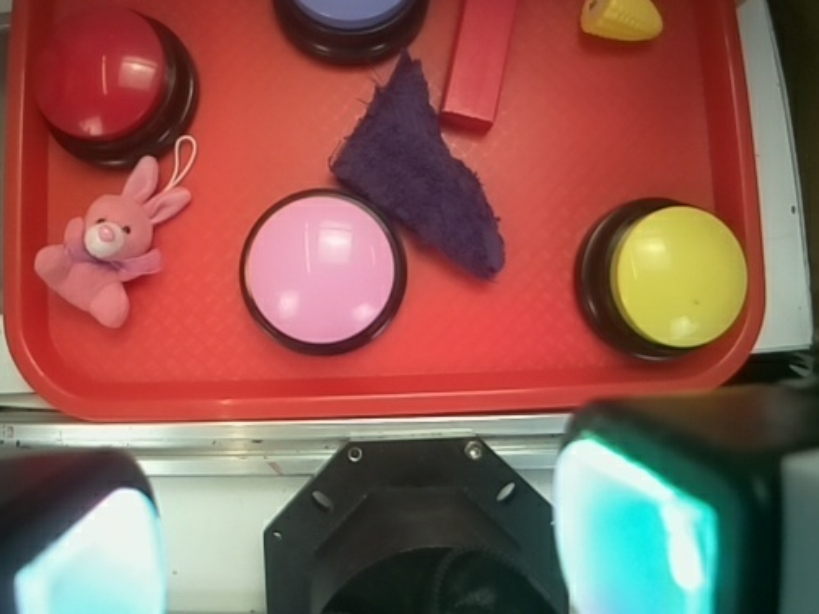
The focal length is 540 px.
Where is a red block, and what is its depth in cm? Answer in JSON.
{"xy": [482, 44], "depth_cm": 30.4}
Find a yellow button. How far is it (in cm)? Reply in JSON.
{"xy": [678, 264], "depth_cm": 27.5}
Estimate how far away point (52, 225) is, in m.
0.309
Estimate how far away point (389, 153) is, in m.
0.299
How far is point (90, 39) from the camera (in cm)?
27.9
